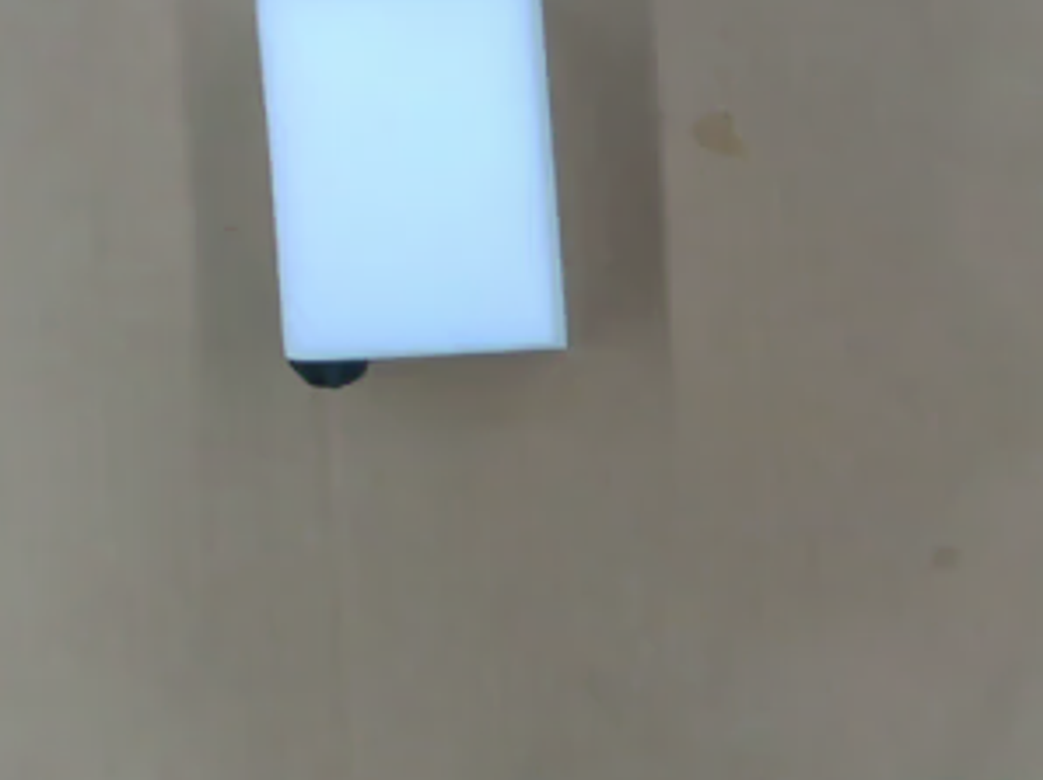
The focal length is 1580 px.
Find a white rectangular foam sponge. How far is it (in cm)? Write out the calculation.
Location: (404, 47)
Opposite edges: (273, 170), (552, 150)
Apparent span = √((552 - 273)² + (170 - 150)²) = 280 px
Physical span ≈ 7.0 cm
Distance from the camera = focal length · physical span / apparent span = 1580 · 7.0 / 280 = 39.5 cm
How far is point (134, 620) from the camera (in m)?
0.44
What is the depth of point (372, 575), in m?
0.44
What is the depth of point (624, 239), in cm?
43.7
